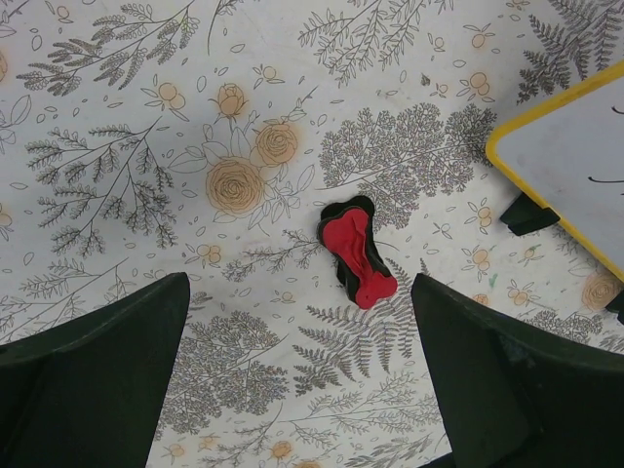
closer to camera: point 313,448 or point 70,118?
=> point 70,118
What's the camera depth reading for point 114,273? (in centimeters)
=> ~27.3cm
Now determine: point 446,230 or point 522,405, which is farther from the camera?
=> point 446,230
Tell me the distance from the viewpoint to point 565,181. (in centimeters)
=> ~24.7cm
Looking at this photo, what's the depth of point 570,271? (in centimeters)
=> ~32.0cm
